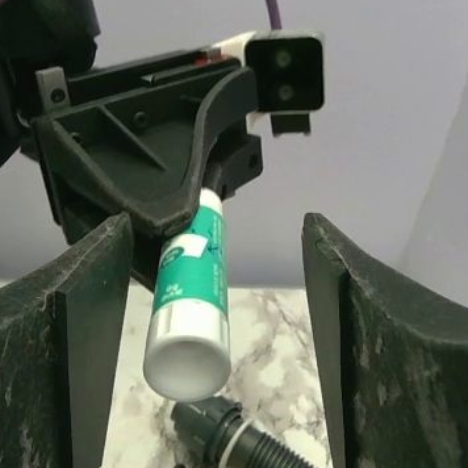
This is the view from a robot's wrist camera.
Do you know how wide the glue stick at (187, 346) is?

1.8 cm

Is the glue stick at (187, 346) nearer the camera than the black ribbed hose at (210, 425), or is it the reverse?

the glue stick

